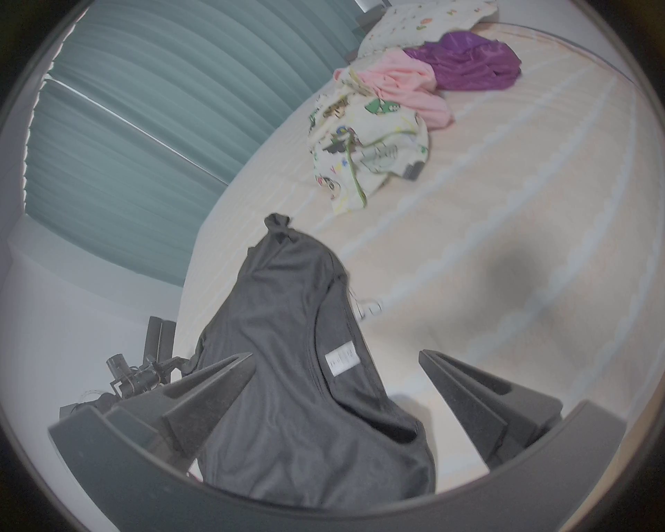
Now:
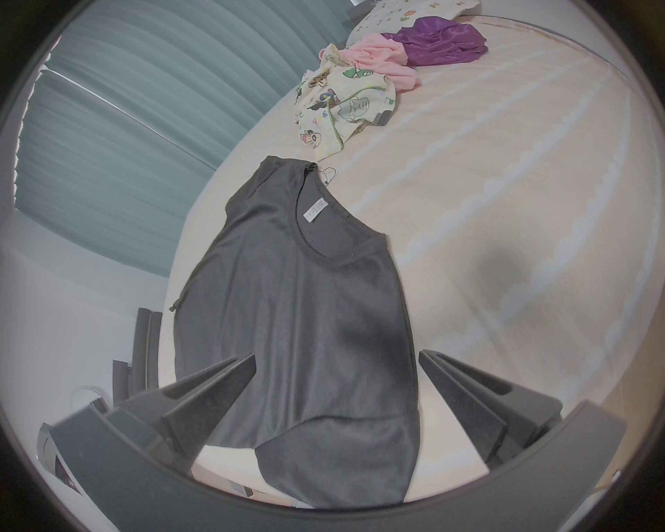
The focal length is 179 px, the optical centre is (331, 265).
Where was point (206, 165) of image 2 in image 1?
[217, 179]
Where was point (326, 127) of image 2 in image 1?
[346, 179]
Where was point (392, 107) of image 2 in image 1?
[424, 157]
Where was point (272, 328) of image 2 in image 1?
[292, 407]
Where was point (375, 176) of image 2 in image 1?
[405, 260]
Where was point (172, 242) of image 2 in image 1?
[184, 252]
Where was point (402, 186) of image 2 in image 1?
[436, 284]
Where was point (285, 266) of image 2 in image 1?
[303, 348]
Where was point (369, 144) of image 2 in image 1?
[397, 207]
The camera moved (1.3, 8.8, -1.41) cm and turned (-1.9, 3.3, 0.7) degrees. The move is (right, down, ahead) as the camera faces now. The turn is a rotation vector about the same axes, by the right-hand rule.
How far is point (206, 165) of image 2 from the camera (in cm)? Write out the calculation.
Same point in image 1: (217, 179)
Lens distortion: too large to triangulate
Depth ~ 119.7 cm
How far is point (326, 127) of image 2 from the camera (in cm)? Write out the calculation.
Same point in image 1: (346, 179)
Lens distortion: too large to triangulate
Depth ~ 22.8 cm
